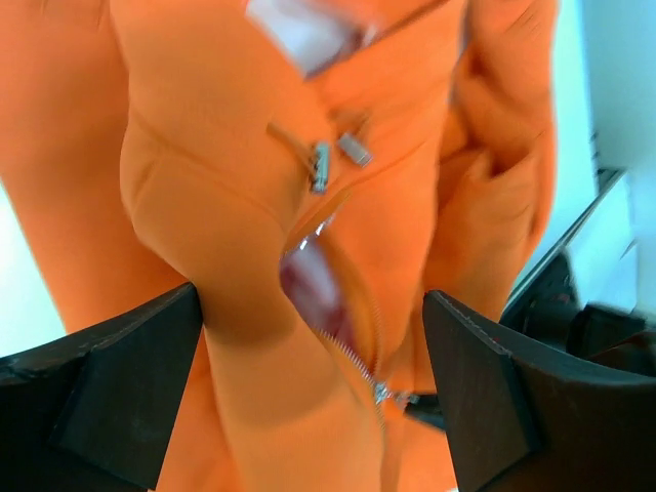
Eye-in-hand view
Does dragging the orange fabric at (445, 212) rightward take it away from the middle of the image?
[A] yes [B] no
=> [A] yes
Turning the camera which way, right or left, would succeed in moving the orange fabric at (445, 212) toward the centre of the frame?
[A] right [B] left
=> [A] right
